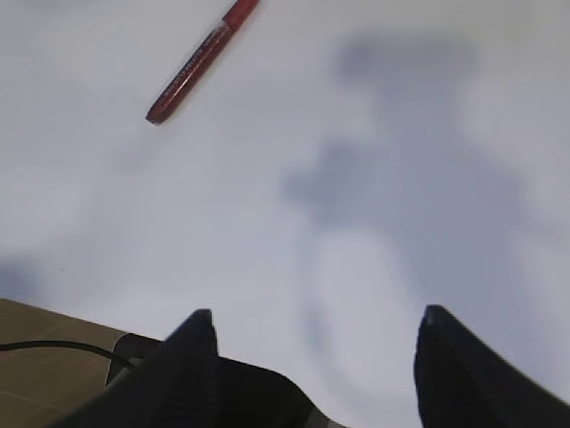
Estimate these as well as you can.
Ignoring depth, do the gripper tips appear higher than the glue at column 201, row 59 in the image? no
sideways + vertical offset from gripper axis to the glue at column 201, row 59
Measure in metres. 0.081 metres to the left and 0.029 metres up
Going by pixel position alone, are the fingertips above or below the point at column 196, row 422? above
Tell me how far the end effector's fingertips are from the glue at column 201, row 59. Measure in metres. 0.309 metres
